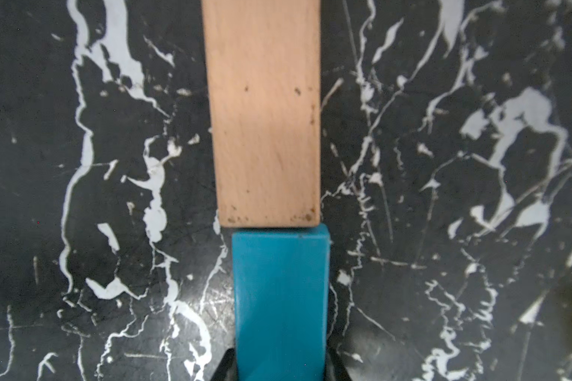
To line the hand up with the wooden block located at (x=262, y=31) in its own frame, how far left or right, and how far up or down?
left by 6 millimeters, up by 98 millimeters
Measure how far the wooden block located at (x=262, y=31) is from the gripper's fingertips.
around 99 millimeters
